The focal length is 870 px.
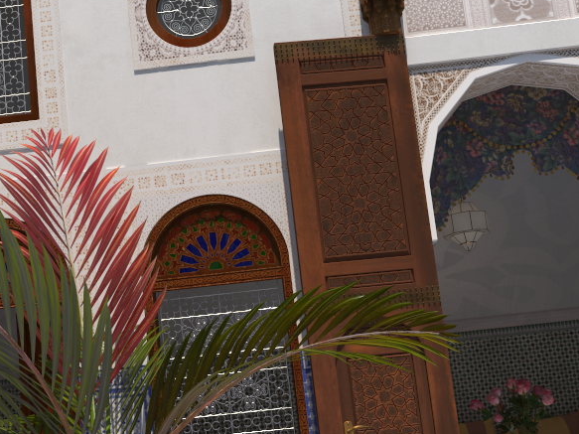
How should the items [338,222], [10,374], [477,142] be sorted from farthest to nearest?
[477,142]
[338,222]
[10,374]

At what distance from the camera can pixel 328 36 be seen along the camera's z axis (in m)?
4.05

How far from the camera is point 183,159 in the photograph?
3887 mm

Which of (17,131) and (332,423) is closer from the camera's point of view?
(332,423)

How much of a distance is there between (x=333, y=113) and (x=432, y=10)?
0.69 m

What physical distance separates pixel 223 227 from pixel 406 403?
1087mm

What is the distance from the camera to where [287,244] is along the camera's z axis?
380cm

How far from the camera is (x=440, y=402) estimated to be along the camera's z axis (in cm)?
359

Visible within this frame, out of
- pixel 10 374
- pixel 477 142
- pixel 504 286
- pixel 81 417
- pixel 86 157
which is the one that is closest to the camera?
pixel 10 374

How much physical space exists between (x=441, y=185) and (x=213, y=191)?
1.09 m

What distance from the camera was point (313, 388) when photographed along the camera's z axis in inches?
141

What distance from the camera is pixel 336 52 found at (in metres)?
3.93

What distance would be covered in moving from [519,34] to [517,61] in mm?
120

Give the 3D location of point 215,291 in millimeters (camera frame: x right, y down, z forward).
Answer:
(-522, 523, 6064)

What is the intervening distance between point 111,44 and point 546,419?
3.72 m

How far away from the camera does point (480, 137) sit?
4228 millimetres

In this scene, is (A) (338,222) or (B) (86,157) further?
(A) (338,222)

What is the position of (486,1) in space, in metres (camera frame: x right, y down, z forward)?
(0.87, -0.95, 4.10)

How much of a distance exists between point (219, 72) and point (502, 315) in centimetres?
305

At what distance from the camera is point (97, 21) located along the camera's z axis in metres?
4.04

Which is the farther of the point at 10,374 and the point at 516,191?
the point at 516,191

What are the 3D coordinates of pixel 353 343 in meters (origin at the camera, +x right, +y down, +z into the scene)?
(0.20, 0.40, 2.77)

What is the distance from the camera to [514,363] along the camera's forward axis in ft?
19.7
